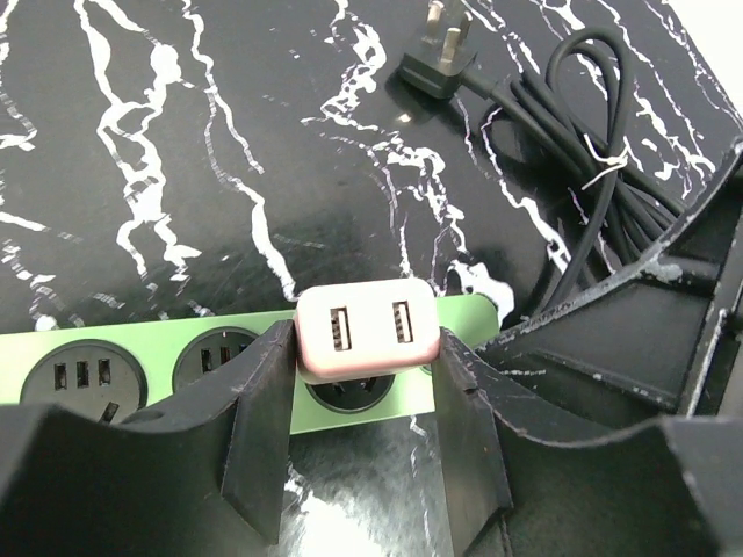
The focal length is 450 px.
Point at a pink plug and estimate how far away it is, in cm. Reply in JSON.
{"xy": [360, 330], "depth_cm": 12.9}
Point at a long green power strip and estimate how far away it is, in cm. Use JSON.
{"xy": [156, 342], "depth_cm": 17.3}
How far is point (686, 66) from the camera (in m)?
0.321
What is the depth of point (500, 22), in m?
0.281
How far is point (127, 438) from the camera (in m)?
0.043
